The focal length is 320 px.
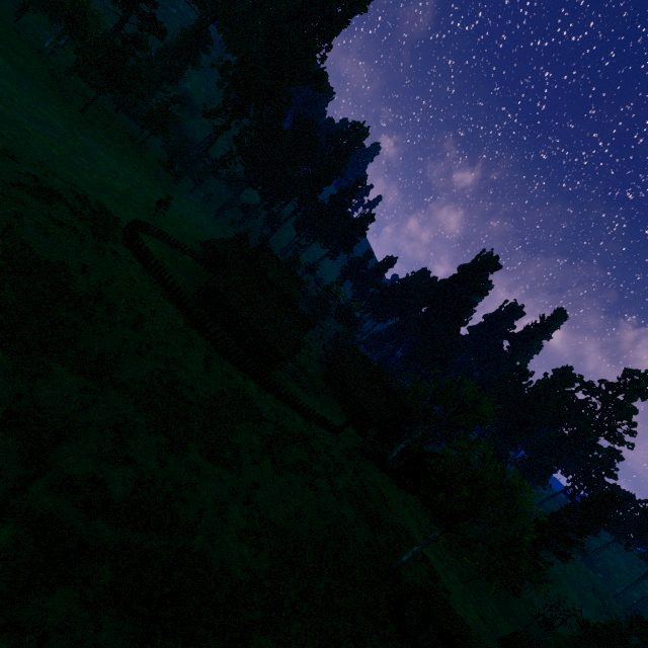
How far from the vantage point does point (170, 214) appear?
1992 inches

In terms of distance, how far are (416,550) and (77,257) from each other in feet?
91.1

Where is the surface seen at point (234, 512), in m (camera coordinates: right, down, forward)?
(-4.43, 9.32, 16.00)

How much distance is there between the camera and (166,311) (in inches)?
909

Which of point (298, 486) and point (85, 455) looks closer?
point (85, 455)

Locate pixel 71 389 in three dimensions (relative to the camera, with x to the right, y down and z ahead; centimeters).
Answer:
(-1073, 277, 1377)

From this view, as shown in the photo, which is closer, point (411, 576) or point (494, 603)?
point (411, 576)

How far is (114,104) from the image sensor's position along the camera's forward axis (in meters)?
63.3

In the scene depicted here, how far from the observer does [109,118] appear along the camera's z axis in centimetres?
5309

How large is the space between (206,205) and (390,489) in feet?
230

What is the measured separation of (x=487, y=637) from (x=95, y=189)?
186 feet

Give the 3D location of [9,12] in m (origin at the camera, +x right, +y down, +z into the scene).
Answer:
(-44.66, -44.23, 46.03)

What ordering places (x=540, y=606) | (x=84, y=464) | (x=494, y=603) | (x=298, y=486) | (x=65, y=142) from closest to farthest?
(x=84, y=464)
(x=298, y=486)
(x=65, y=142)
(x=494, y=603)
(x=540, y=606)

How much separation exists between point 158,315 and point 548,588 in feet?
320

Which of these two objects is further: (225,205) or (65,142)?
(225,205)

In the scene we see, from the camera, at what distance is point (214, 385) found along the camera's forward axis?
2309cm

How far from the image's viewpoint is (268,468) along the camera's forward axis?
2128 cm

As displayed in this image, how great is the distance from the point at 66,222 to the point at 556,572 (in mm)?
108062

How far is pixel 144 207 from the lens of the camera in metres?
43.2

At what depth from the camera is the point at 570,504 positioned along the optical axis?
179ft

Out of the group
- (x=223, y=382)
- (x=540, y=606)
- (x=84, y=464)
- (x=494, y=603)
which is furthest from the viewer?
(x=540, y=606)

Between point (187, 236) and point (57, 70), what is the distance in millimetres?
28436

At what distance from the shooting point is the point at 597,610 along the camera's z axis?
248 ft
